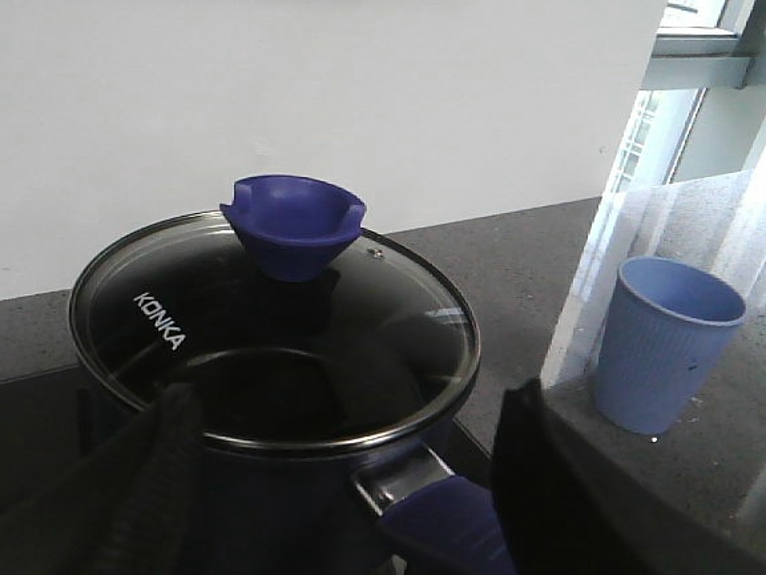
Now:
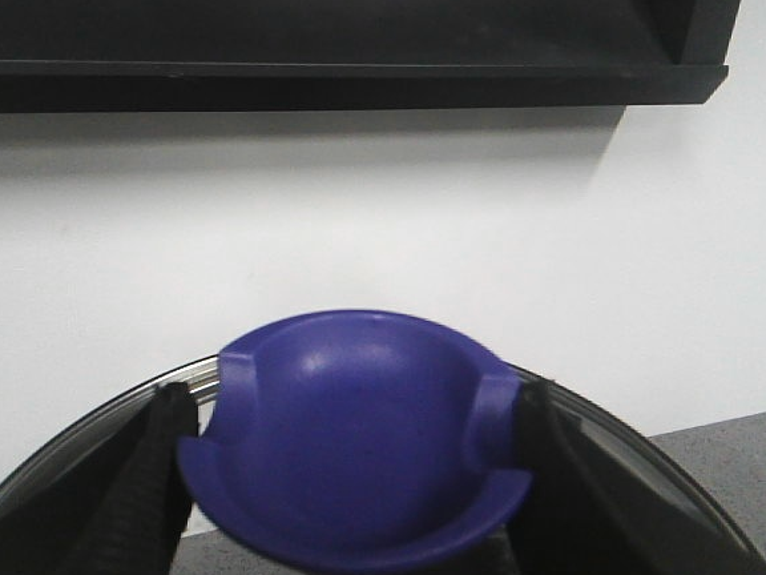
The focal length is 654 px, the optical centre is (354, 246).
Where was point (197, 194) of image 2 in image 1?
out of view
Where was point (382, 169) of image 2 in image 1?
out of view
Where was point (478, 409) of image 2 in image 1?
moved
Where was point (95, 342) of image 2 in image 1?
out of view
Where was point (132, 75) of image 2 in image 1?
out of view
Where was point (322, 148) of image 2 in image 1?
out of view
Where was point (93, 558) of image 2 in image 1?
on the gripper
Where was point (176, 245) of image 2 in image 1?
out of view
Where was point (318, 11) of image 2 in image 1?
out of view
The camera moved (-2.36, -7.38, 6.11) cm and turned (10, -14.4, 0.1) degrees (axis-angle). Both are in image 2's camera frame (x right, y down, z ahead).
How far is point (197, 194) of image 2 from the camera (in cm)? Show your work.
Same point in image 1: out of view, so can't triangulate
Depth ≈ 38.2 cm
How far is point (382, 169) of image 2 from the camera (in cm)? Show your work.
Same point in image 1: out of view, so can't triangulate
Depth ≈ 41.7 cm
